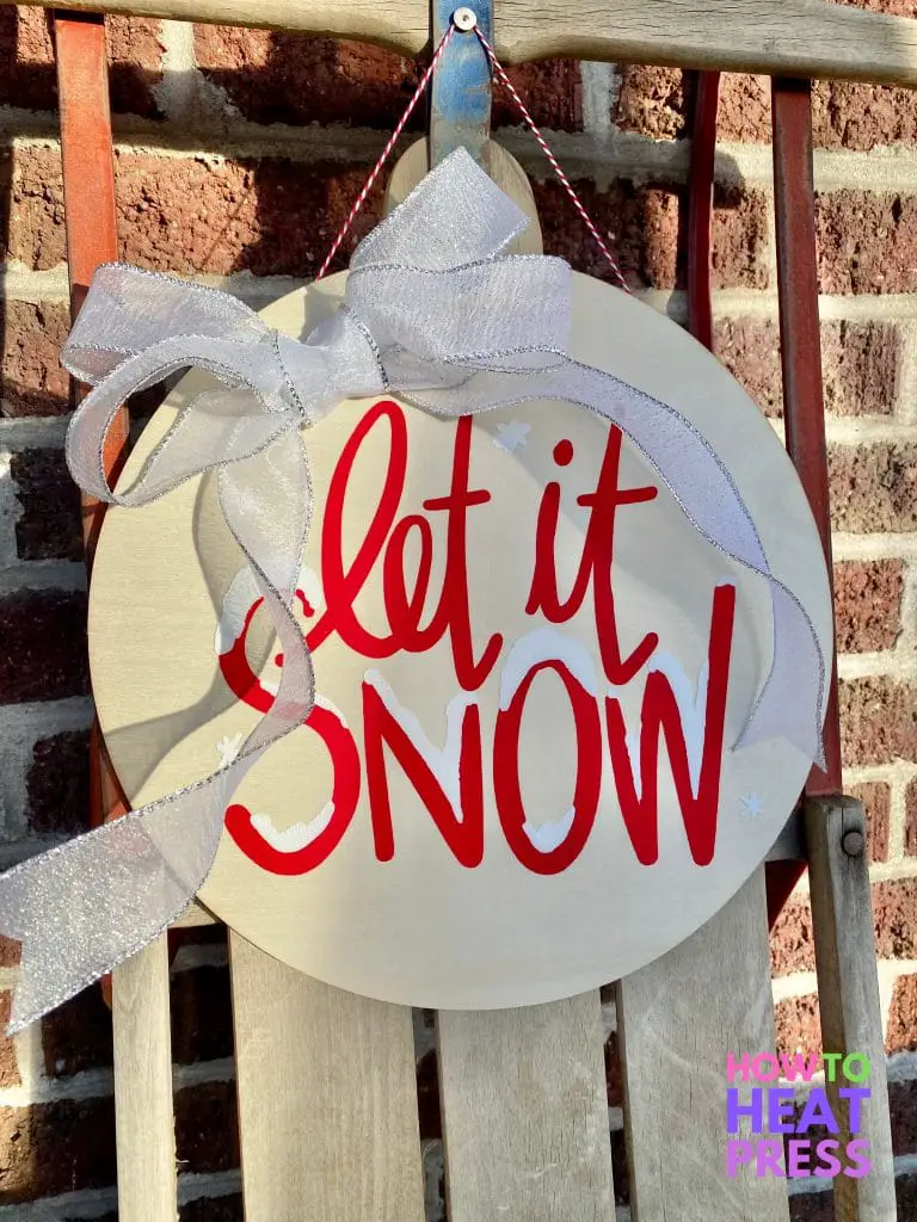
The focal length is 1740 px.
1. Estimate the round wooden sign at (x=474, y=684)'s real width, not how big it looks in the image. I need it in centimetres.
34.8 centimeters
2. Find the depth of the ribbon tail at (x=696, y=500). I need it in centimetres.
82.5 centimeters
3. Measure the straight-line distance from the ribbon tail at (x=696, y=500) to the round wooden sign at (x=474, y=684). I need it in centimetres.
13.8 centimeters
